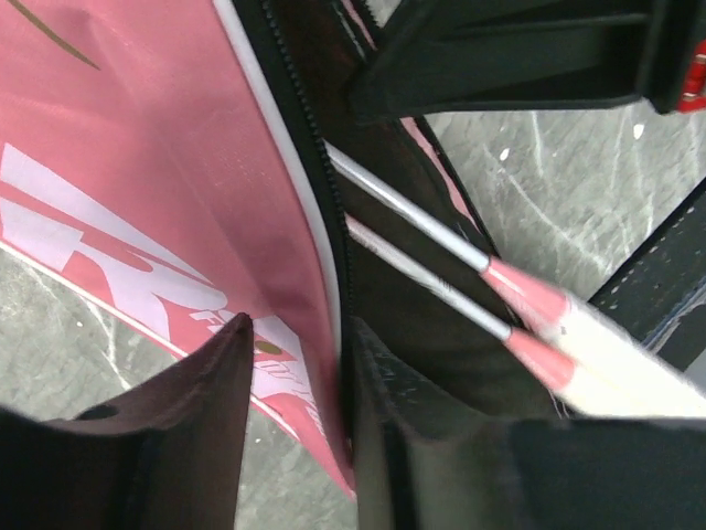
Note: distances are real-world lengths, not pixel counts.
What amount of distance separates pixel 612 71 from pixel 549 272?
0.225m

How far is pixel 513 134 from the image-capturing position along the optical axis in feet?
0.988

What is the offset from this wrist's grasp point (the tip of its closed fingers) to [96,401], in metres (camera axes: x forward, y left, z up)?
(0.102, 0.124, -0.056)

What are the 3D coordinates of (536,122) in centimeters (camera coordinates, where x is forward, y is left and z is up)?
(30.5, -11.4, 8.9)

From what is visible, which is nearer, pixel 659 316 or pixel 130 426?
pixel 130 426

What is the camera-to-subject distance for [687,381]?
41.3 cm

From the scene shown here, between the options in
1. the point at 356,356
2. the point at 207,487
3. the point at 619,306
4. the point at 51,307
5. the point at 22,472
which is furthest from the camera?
the point at 619,306

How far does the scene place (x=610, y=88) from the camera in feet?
0.428

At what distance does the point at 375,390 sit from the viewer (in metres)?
0.089

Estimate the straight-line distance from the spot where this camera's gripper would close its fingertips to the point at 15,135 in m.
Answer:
0.131

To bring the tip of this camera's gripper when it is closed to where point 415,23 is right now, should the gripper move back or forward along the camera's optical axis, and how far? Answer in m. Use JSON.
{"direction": "back", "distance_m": 0.020}

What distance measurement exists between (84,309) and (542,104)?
22.7 cm

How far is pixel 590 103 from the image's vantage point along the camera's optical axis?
0.132 m

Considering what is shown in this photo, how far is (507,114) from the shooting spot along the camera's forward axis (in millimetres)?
296

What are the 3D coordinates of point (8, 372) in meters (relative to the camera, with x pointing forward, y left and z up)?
(0.231, 0.177, -0.055)

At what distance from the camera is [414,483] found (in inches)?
2.12

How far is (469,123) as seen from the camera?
28.9 cm

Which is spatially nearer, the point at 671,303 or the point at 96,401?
the point at 96,401

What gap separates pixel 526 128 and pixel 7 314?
1.020 ft

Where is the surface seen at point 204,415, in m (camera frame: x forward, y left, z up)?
(0.085, 0.027, -0.027)

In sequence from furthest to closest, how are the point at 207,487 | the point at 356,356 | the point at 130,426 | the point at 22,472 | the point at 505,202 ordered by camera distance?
the point at 505,202
the point at 356,356
the point at 207,487
the point at 130,426
the point at 22,472

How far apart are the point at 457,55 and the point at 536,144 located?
0.641 feet

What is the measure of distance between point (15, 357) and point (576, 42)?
0.274 metres

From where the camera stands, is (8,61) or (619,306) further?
(619,306)

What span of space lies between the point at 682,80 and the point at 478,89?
0.048m

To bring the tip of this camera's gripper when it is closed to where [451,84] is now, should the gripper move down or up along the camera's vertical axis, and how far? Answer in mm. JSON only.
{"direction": "up", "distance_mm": 71}

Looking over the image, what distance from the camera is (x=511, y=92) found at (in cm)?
13.9
